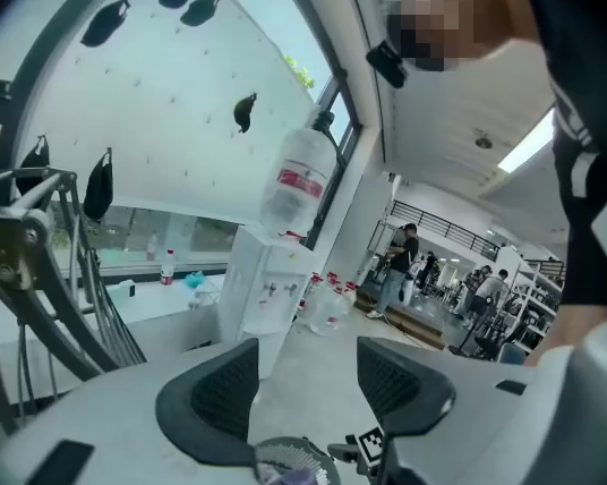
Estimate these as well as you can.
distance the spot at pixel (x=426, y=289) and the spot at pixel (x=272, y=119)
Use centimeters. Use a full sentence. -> The 3D distance between the spot at pixel (x=426, y=289) and the spot at pixel (x=272, y=119) comes to 650.2 centimeters.
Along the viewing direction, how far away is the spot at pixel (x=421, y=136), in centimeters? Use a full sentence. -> The spot at pixel (x=421, y=136) sits 209.2 centimeters from the camera.
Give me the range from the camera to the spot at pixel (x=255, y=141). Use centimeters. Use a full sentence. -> From the lens, the spot at pixel (x=255, y=141) is about 108.6 centimeters away.
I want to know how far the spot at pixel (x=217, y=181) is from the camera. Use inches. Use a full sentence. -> Seen from the camera, the spot at pixel (x=217, y=181) lies at a depth of 39.2 inches.
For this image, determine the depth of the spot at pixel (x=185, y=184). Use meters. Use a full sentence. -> The depth of the spot at pixel (x=185, y=184) is 0.828 meters.
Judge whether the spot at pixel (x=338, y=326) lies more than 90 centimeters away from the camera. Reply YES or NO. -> YES
